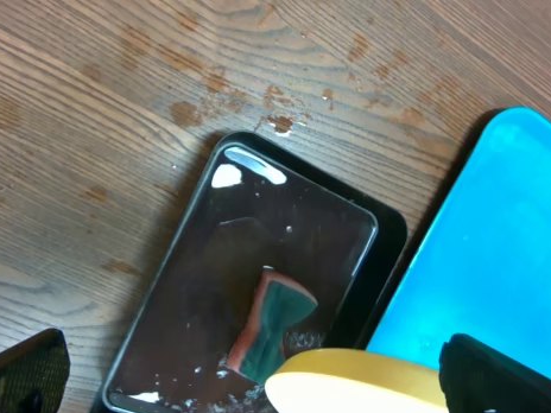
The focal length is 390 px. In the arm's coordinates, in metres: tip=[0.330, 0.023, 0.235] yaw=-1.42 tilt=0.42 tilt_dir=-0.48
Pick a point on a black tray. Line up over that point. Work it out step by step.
Black tray: at (195, 273)
Spot straight below the gripper: (181, 221)
Offset right in the image ≈ 0.011 m
Offset up in the image ≈ -0.046 m
Image right, in the arm's axes = (cos(yaw), sin(yaw)) = (cos(-1.42), sin(-1.42)) = (0.150, -0.989)
Image up, in the arm's axes = (-sin(yaw), cos(yaw)) = (0.989, 0.150)
Move = offset right · image right + offset up · image up = 0.011 · (0.150, -0.989) + (-0.046) · (0.989, 0.150) = (-0.044, -0.018) m
Target = tip + move = (0.330, 0.023) + (-0.044, -0.018) = (0.286, 0.005) m
Length of the move = √((-0.044)² + (-0.018)²) = 0.048 m
Lined up to begin with (within 0.02 m)? 0.048 ≥ 0.02, so no
